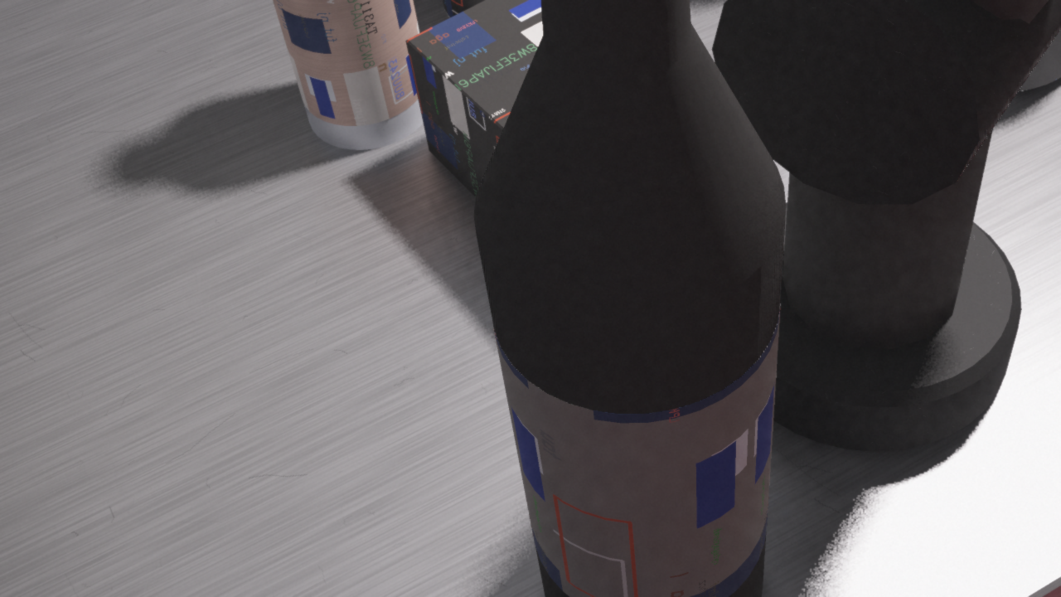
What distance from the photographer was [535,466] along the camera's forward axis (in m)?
0.38

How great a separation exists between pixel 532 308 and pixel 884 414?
20.4 cm

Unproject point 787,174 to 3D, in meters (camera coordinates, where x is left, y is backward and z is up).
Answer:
(-0.112, -0.591, 0.054)

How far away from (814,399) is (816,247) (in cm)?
5.6

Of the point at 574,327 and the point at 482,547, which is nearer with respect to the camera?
the point at 574,327

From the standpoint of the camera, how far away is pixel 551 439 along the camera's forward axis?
35.5cm

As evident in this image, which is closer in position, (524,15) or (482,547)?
(482,547)

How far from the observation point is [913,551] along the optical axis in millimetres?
466

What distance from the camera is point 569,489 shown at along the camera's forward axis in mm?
370

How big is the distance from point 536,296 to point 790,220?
0.19 metres

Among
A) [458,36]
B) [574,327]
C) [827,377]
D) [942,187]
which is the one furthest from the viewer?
[458,36]

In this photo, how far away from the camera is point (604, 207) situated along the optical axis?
294 mm

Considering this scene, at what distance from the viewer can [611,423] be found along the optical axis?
336 mm

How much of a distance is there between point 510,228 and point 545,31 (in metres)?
0.05

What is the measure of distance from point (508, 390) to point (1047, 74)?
0.35 meters

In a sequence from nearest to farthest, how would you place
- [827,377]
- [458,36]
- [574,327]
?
[574,327], [827,377], [458,36]

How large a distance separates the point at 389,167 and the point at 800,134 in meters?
0.26

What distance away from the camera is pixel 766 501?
409 mm

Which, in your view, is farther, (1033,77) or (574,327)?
(1033,77)

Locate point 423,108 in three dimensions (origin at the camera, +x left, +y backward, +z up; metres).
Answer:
(0.047, -0.599, 0.084)

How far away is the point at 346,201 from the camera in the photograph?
23.92 inches

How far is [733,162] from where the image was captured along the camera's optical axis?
0.30 meters

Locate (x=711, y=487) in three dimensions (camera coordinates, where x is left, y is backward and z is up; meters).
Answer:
(-0.049, -0.365, -0.051)
